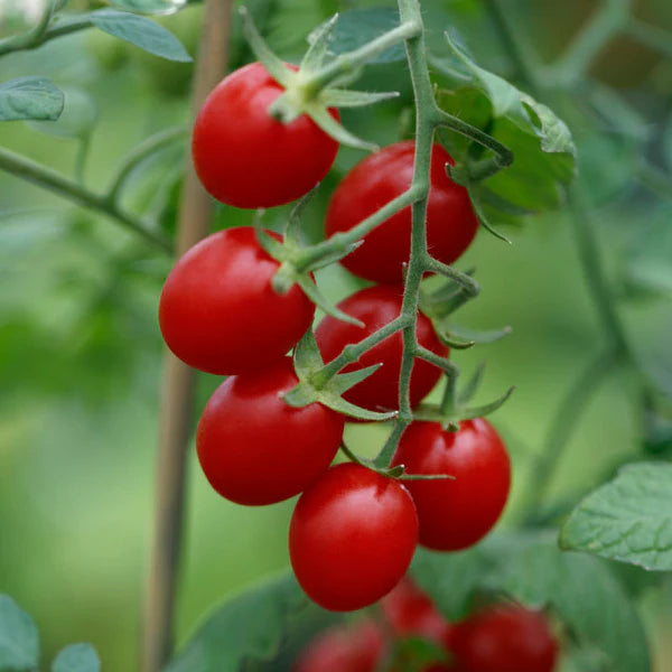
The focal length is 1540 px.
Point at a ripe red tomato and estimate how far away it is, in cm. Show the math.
Pixel: (230, 306)
Opposite edges: (174, 268), (291, 347)
Size in the image = √((291 − 174)² + (347 − 268)²) = 141 px
Real size ≈ 2.5 cm
Distance from the camera = focal length × real size ÷ size in the image = 1540 × 2.5 ÷ 141 = 27.3 cm
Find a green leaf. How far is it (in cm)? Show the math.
Pixel: (140, 34)
Opposite edges: (92, 11), (190, 57)
Size in the image = √((190 − 92)² + (57 − 11)²) = 108 px
Real size ≈ 2.0 cm
Distance from the camera = focal length × real size ÷ size in the image = 1540 × 2.0 ÷ 108 = 28.5 cm
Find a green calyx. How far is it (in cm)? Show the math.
Pixel: (322, 80)
Opposite edges: (245, 35), (395, 95)
Size in the image = √((395 − 245)² + (95 − 35)²) = 162 px
Real size ≈ 2.7 cm
Distance from the camera = focal length × real size ÷ size in the image = 1540 × 2.7 ÷ 162 = 25.7 cm
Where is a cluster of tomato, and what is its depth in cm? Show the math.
Pixel: (267, 327)
Opposite edges: (244, 67), (388, 591)
Size in the image = √((388 − 244)² + (591 − 67)²) = 543 px
Real size ≈ 9.8 cm
Distance from the camera = focal length × real size ÷ size in the image = 1540 × 9.8 ÷ 543 = 27.8 cm
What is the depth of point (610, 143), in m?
0.45
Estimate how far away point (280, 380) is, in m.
0.28
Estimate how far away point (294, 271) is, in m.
0.27
